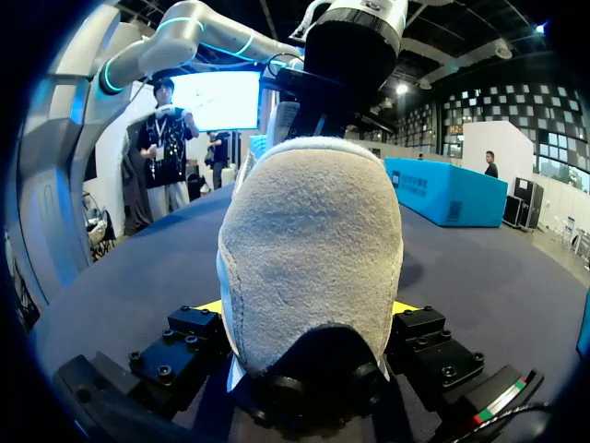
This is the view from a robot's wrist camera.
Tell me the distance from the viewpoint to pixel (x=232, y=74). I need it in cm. Approximately 136 centimetres
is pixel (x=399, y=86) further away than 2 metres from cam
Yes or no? Yes
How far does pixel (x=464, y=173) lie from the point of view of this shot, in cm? Approximately 32 centimetres
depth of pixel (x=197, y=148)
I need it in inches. Approximately 134 inches
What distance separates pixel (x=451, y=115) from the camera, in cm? Approximately 417 centimetres
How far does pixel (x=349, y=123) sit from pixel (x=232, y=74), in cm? Approximately 201 centimetres
